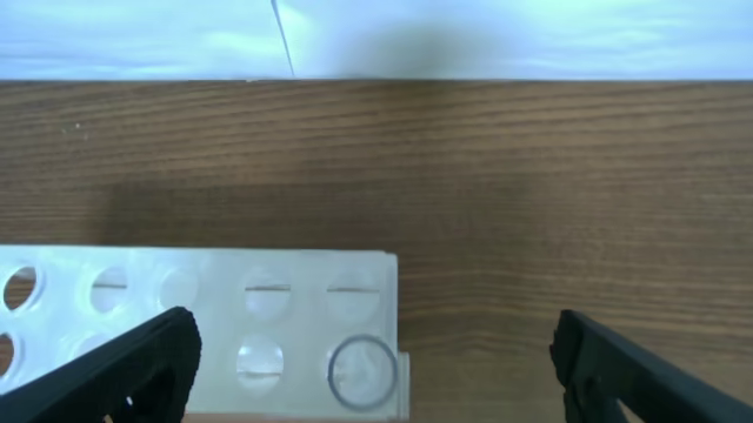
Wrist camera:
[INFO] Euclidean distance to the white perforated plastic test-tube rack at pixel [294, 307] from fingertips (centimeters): 5
